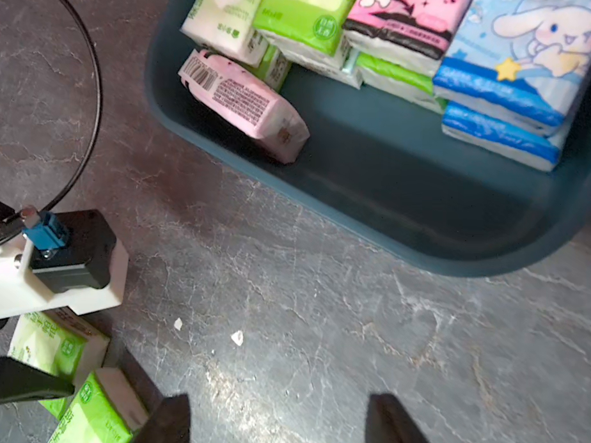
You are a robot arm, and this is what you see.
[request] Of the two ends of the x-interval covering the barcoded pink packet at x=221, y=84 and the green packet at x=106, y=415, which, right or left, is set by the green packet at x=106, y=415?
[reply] left
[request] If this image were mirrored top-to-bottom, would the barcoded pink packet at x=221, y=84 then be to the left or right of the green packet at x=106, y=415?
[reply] right
